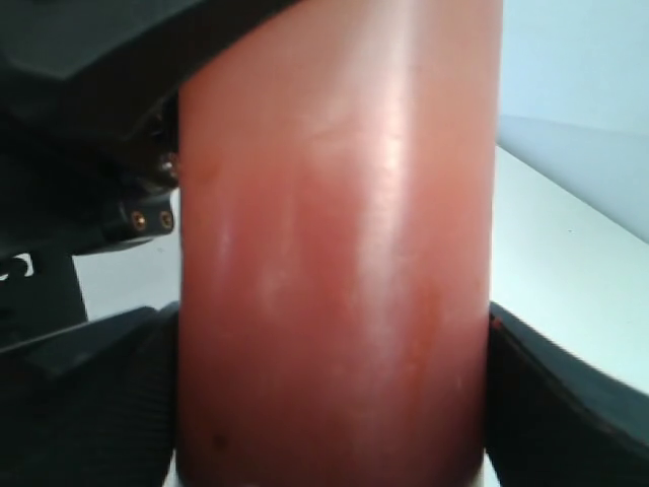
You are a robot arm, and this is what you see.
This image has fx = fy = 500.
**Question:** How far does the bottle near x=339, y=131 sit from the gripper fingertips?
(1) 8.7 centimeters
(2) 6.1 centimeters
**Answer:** 2

